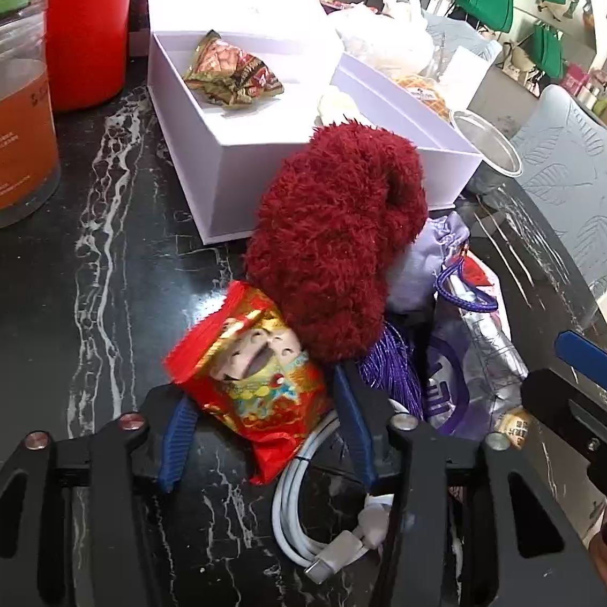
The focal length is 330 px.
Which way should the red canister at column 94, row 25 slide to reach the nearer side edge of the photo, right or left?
Left
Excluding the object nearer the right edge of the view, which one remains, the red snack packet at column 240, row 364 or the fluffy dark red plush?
The red snack packet
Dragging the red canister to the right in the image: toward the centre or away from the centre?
Toward the centre
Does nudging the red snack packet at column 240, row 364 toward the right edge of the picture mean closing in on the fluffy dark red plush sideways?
Yes
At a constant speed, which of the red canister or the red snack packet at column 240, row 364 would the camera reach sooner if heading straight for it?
The red snack packet
